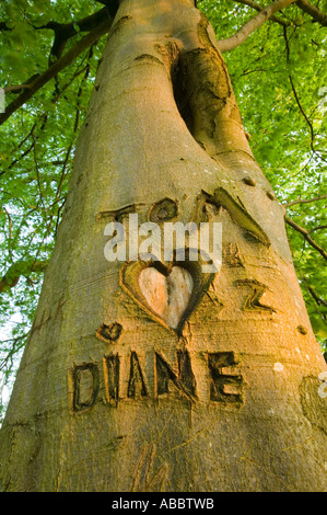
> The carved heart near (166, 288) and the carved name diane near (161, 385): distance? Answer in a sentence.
I'd say 20.0cm.
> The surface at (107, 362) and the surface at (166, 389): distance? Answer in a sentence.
I'd say 11.0cm.
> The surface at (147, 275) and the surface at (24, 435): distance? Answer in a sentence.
I'd say 34.7cm.
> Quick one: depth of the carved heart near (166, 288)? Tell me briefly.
Somewhere near 85.7cm.
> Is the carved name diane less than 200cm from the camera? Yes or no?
Yes.
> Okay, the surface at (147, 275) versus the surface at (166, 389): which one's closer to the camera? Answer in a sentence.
That's the surface at (166, 389).
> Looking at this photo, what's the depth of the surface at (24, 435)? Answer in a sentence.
It's about 75.9cm away.
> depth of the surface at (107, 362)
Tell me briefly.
74.7cm.
